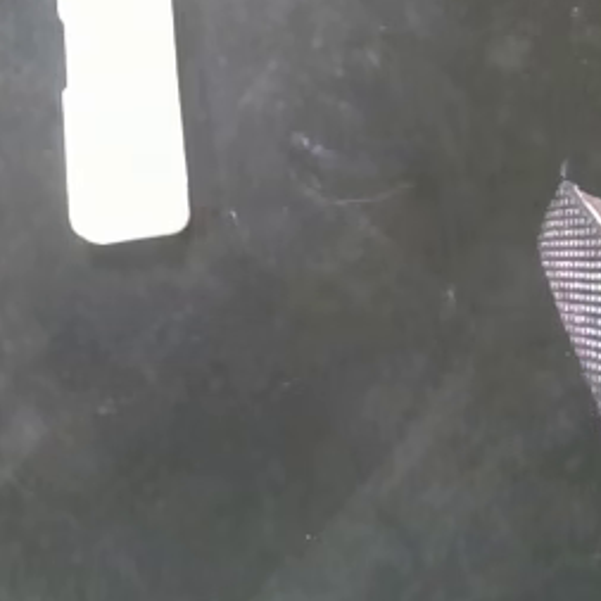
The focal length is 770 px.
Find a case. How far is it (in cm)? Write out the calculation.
Location: (115, 58)
Opposite edges: (66, 31), (175, 24)
Size in pixels = √((175 - 66)² + (31 - 24)²) = 109 px
True size ≈ 3.8 cm
Distance = focal length × true size / size in pixels = 770 × 3.8 / 109 = 26.8 cm
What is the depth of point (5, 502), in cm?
24.2
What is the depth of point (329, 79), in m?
0.24
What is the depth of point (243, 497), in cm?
22.6
